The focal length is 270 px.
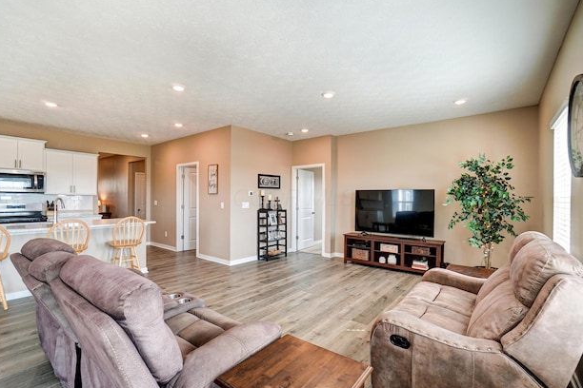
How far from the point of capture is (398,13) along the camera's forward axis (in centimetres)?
203

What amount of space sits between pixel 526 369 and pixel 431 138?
432 centimetres

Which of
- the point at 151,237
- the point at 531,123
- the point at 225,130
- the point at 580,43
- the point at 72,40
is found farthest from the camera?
the point at 151,237

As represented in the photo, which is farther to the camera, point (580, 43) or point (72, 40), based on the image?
point (72, 40)

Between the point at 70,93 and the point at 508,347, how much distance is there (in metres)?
5.00

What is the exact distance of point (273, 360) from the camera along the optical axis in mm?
1179

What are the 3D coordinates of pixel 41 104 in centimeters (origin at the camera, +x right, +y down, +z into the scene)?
(-368, -132, 403)

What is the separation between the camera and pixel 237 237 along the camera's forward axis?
5.27m

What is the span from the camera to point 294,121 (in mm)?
4835

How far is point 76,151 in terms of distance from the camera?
5.89 metres

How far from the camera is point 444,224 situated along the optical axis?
4.65 metres

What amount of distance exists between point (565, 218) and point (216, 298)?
3.80 meters

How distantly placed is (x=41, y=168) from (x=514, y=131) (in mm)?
8318

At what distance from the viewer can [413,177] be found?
4970 millimetres

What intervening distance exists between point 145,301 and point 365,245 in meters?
4.68

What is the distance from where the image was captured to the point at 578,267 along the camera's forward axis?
121 centimetres

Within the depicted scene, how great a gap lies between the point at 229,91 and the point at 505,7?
282cm

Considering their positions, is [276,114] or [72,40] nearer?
[72,40]

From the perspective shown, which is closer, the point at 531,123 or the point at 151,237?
the point at 531,123

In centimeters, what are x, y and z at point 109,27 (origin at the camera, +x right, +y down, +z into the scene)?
(-147, -134, 220)

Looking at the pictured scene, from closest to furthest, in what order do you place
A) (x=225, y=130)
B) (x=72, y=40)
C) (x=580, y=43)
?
(x=580, y=43), (x=72, y=40), (x=225, y=130)

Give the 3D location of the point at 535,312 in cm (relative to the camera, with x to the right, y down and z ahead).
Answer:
(105, 51, 115)

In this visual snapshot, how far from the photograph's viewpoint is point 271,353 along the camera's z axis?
1.24 meters
